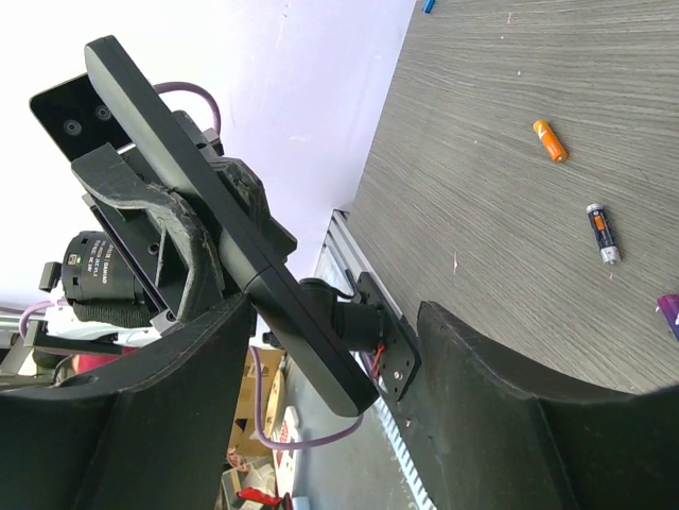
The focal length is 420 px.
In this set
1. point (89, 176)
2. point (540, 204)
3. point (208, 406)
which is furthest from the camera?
point (540, 204)

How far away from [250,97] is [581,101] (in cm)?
48.5

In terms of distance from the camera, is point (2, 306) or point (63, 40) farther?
point (2, 306)

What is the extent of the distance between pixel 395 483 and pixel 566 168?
1.233 feet

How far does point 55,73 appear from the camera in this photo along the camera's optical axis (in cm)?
56.8

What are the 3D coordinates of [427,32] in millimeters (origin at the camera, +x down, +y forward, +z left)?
(-295, 548, -114)

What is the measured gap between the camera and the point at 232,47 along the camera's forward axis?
0.608 meters

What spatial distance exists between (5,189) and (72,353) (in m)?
0.326

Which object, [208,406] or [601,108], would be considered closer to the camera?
[208,406]

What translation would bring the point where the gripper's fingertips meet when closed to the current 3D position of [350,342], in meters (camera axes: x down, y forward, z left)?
(0.090, 0.360, -0.014)

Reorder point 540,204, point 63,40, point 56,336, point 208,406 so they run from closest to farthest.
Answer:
1. point 208,406
2. point 540,204
3. point 56,336
4. point 63,40

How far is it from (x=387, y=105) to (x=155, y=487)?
24.77 inches

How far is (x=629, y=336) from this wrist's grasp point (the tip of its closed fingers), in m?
0.209

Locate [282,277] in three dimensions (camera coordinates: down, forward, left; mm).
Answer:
(7, 133, 19)

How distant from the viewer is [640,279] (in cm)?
25.1

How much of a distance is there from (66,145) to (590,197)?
1.086 ft

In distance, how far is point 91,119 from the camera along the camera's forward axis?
22.6 cm

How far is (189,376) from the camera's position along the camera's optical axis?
0.085 meters

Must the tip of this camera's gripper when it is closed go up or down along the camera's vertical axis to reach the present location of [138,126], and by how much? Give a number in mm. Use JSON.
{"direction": "up", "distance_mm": 61}

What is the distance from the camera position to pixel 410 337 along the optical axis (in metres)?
0.481

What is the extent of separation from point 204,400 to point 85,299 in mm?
234

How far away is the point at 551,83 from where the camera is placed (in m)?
0.337

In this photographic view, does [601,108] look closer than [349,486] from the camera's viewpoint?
Yes

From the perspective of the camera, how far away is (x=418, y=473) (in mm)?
429

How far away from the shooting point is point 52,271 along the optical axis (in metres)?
0.440

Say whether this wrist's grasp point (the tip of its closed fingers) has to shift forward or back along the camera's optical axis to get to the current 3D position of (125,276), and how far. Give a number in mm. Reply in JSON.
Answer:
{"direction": "forward", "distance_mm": 124}

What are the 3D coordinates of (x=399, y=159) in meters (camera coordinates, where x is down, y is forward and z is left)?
(-0.130, 0.574, -0.080)
